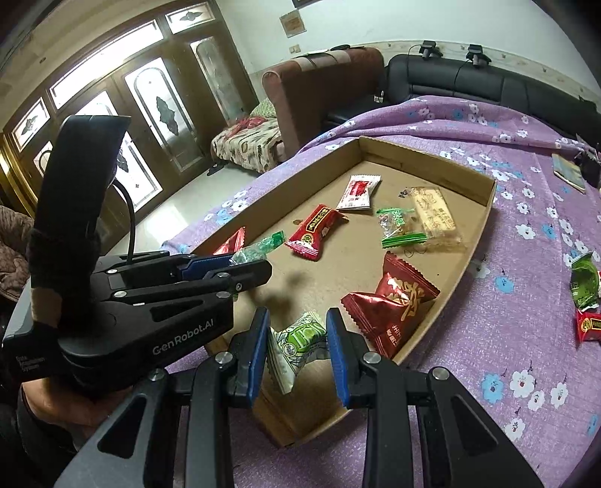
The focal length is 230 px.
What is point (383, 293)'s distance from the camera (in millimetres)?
146

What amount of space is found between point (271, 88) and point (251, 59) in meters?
2.046

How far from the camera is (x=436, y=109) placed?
331 millimetres

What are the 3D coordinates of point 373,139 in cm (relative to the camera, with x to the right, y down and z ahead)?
(10.3, -15.4, 27.4)

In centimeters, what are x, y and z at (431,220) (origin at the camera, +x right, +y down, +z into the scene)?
(12.6, -3.2, 19.1)

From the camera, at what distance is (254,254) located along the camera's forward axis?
0.172 metres

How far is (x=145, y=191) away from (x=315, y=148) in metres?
2.922

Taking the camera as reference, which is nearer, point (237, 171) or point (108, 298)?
point (108, 298)

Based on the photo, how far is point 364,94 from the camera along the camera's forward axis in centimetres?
128.1

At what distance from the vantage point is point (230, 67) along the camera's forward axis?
7.349 ft

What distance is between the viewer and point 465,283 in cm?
15.4

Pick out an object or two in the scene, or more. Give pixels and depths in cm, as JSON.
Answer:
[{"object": "white-and-green packet", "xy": [301, 338], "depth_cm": 10.7}]

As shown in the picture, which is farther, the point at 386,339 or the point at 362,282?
the point at 362,282

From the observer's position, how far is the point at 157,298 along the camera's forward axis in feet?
0.316

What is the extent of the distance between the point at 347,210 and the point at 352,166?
0.102 meters

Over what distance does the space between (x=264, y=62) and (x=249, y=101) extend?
0.668m

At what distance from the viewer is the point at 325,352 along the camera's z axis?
11.2cm

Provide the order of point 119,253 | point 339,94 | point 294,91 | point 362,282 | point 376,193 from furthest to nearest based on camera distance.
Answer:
point 119,253 → point 339,94 → point 294,91 → point 376,193 → point 362,282
